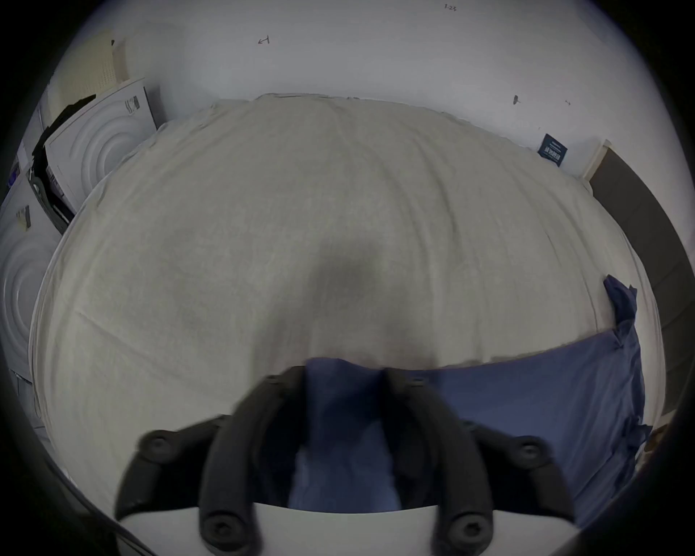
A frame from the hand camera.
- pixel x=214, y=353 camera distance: 106mm.
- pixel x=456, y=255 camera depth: 150mm.
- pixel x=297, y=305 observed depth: 125mm.
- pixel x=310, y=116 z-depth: 322mm.
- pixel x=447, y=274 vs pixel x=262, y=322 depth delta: 22mm.
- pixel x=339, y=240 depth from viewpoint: 151mm.
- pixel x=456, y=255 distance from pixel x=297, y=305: 126mm.
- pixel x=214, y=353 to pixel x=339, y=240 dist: 117mm.
